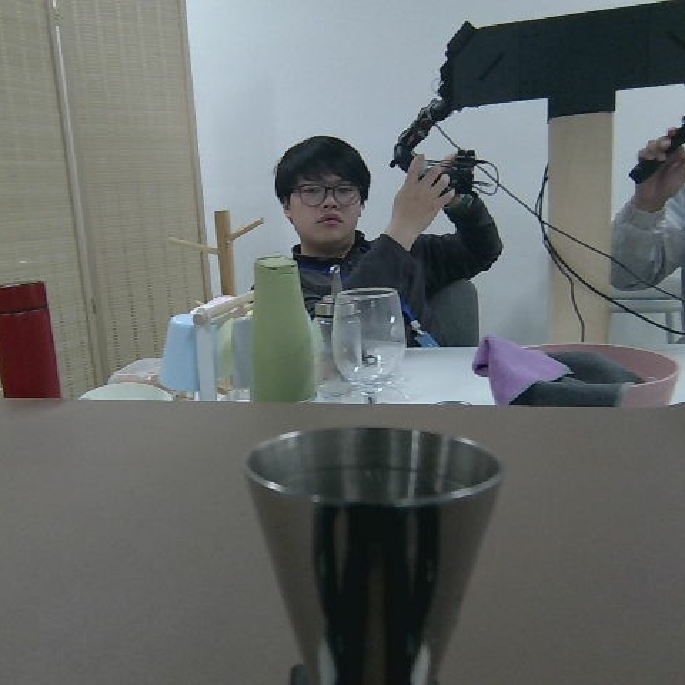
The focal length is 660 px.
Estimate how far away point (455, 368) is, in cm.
110.6
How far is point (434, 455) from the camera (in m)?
0.194
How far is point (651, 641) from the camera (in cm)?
27.3
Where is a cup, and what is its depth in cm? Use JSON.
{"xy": [370, 550], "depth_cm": 13.6}
